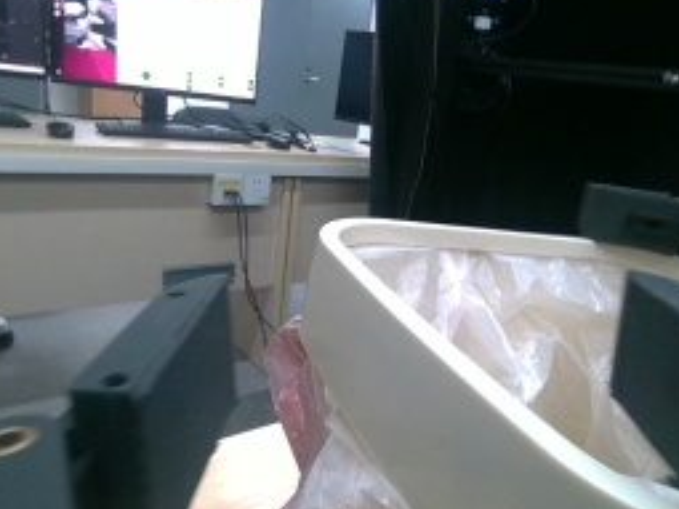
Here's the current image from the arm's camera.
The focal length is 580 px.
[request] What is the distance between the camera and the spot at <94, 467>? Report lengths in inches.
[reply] 2.7
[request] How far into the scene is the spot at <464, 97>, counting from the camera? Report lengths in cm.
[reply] 151.0
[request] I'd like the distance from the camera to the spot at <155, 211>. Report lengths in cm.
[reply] 151.4
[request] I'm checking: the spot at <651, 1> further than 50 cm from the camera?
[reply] yes
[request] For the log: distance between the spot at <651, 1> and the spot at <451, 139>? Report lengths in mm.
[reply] 544
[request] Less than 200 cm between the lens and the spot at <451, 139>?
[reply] yes
